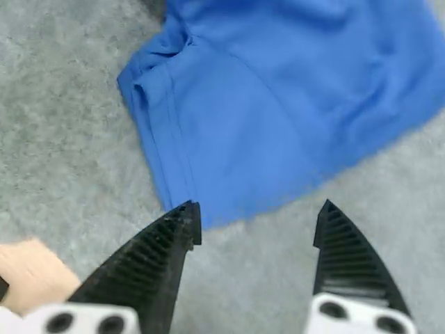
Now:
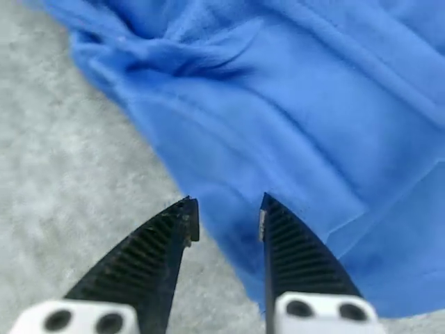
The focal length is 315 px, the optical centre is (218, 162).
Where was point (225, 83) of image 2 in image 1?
out of view
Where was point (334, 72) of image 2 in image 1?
out of view
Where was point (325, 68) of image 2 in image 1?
out of view
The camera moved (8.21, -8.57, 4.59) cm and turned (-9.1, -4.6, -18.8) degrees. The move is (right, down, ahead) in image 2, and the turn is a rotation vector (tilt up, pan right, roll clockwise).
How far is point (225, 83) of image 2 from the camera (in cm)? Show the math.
Same point in image 1: out of view, so can't triangulate
Depth ~ 12.4 cm
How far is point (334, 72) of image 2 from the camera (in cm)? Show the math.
Same point in image 1: out of view, so can't triangulate
Depth ~ 12.2 cm
